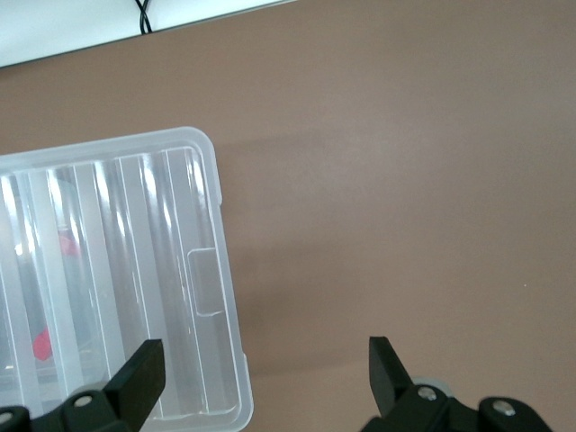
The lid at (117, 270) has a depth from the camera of 52 cm.
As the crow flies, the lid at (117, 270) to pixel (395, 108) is 52 cm.
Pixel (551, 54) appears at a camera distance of 58 cm.
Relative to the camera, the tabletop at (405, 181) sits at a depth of 60 cm.
